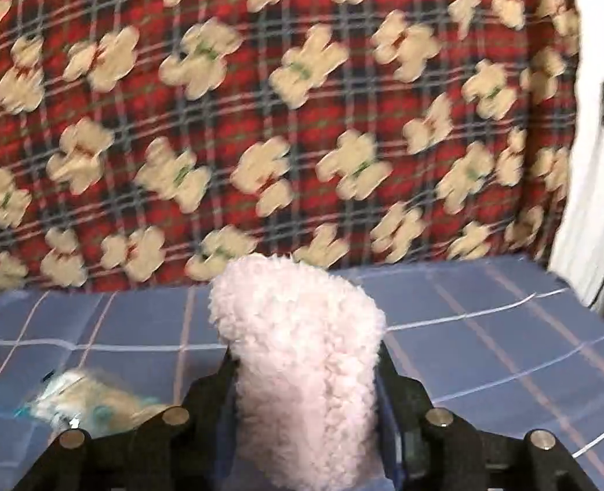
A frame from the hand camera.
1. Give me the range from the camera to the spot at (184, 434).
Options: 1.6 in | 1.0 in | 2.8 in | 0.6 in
2.8 in
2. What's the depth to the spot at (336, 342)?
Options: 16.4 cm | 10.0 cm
10.0 cm
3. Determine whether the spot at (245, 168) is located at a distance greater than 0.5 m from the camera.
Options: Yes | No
No
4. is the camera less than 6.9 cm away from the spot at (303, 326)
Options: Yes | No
No
